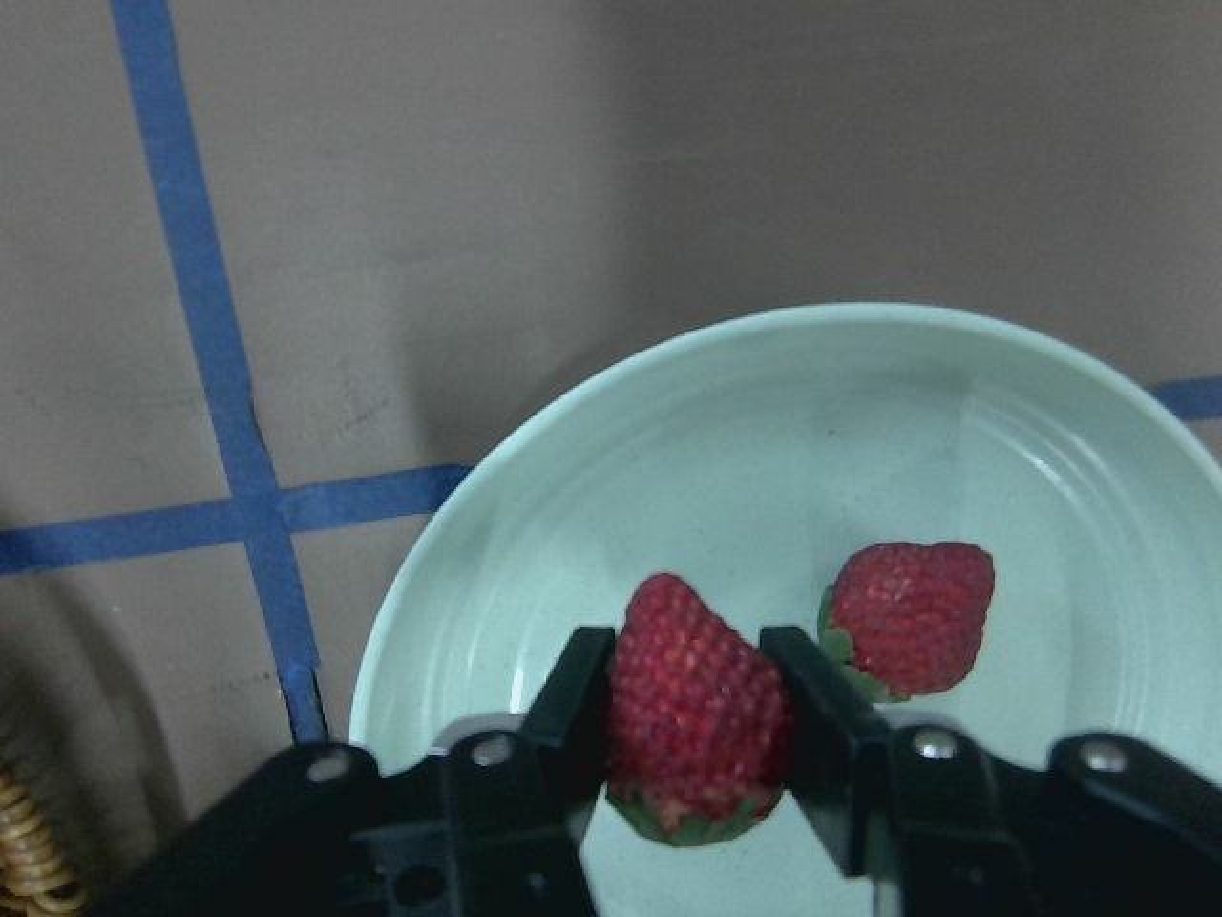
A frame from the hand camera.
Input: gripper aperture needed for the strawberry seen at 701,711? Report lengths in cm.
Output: roughly 2.7cm
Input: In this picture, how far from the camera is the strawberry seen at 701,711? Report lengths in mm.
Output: Maybe 131mm.
